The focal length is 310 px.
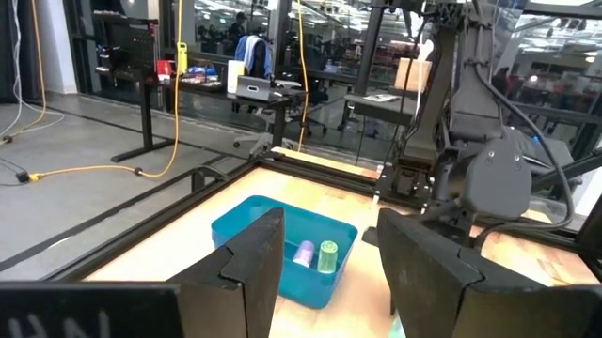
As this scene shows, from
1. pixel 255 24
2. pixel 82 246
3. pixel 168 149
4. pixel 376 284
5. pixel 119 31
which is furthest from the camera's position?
pixel 255 24

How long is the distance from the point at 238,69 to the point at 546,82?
333.3cm

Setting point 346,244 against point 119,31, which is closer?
point 346,244

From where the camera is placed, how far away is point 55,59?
4.342 meters

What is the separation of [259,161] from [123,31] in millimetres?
2286

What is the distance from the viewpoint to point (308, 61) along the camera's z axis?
3.669m

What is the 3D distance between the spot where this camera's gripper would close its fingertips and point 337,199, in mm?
608

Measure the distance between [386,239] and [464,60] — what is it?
410 millimetres

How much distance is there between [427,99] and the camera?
0.580 m

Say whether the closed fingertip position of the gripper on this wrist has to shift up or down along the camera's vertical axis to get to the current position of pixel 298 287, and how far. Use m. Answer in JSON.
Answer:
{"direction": "down", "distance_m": 0.129}

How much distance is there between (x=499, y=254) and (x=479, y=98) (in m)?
0.353

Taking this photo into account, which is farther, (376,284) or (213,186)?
(213,186)

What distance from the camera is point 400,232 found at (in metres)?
0.086

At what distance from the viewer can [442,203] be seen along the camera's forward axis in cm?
37.0

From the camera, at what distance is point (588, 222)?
62.2 cm

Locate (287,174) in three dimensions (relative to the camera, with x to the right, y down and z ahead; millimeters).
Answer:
(-43, 6, 809)

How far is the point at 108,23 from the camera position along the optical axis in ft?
7.749

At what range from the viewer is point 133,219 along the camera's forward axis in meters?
2.039

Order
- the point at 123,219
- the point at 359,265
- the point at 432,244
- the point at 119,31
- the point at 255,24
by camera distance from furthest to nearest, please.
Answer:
the point at 255,24 > the point at 119,31 > the point at 123,219 > the point at 359,265 > the point at 432,244

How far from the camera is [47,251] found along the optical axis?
164.8 cm

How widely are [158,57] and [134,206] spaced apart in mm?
1239

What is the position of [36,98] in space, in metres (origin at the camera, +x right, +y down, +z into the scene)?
(-3.705, -1.023, 4.169)

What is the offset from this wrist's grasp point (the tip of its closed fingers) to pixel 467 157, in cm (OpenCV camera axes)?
(17.6, -3.6, 23.3)

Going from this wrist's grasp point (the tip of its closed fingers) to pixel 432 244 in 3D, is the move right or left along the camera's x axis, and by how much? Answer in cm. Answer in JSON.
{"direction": "right", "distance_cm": 2.2}

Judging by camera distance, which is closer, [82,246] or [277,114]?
[82,246]

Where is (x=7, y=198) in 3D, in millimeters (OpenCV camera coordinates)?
(-2017, 183, 2048)

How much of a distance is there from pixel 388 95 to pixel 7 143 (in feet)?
11.472
